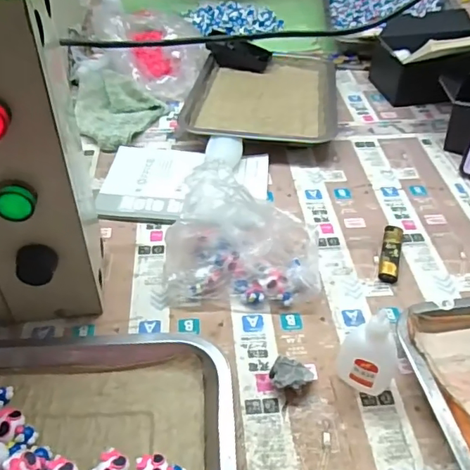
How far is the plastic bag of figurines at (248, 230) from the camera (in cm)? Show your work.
Edge pixels: (165, 236), (316, 236)
True size ≈ 14.7 cm
Apparent size = 316 − 165 = 151 px
Focal length ≈ 500 px
Distance from the camera = focal length × true size ÷ apparent size = 500 × 14.7 ÷ 151 = 48.7 cm
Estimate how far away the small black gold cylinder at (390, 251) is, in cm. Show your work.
Edge pixels: (394, 225), (386, 283)
True size ≈ 6.2 cm
Apparent size = √((394 − 386)² + (283 − 225)²) = 59 px
Distance from the camera = focal length × true size ÷ apparent size = 500 × 6.2 ÷ 59 = 52.5 cm
